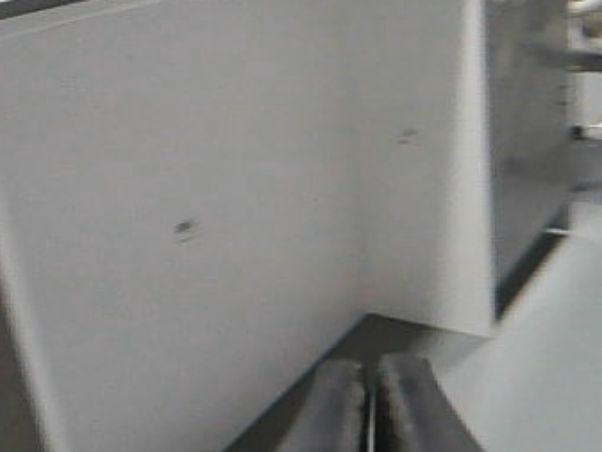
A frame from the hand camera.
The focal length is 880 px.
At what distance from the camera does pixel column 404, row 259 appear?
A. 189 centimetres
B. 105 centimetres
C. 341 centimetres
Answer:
A
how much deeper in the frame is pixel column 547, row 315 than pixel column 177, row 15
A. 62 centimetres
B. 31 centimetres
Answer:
A
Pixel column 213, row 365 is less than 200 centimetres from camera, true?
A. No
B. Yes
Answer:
B
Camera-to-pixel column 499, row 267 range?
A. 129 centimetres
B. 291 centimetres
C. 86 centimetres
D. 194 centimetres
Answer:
D
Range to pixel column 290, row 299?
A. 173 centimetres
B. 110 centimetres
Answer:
A
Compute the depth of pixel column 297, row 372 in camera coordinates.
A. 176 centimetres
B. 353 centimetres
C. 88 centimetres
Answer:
A
